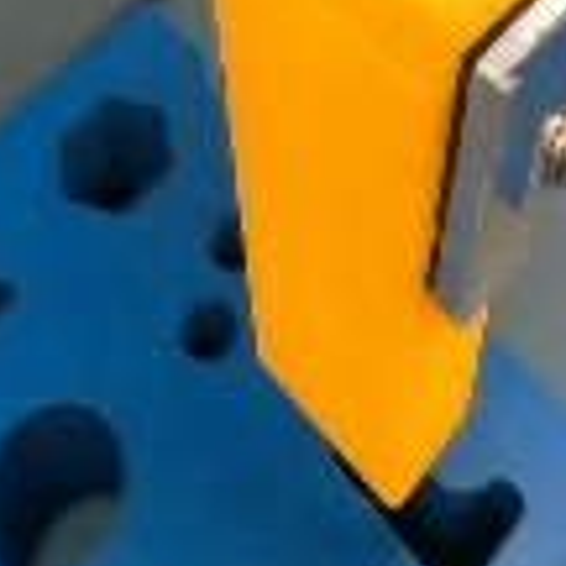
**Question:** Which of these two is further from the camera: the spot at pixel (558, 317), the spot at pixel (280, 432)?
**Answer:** the spot at pixel (558, 317)

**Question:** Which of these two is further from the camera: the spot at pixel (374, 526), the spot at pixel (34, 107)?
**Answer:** the spot at pixel (34, 107)

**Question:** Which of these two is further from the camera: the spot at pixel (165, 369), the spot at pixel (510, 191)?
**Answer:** the spot at pixel (165, 369)

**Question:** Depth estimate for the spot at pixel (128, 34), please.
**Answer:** 32.3 cm

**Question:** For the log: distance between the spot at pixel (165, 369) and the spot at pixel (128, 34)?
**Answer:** 11.9 cm

